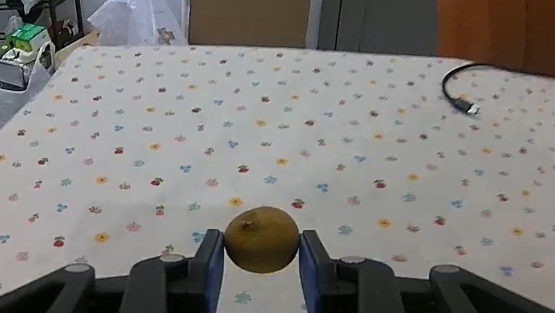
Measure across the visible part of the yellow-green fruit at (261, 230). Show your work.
Actual size ≈ 2.3 cm
Endpoints: (261, 207), (261, 273)
Size in the image = 273 − 207 = 66 px
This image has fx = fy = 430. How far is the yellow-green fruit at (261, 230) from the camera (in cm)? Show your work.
Distance from the camera = focal length × actual size ÷ size in the image = 430 × 2.3 ÷ 66 = 15.0 cm
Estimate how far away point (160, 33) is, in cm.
144.5
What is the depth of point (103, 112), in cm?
33.2
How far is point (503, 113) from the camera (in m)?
0.36
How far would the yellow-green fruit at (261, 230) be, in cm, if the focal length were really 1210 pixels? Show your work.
Distance from the camera = focal length × actual size ÷ size in the image = 1210 × 2.3 ÷ 66 = 42.2 cm
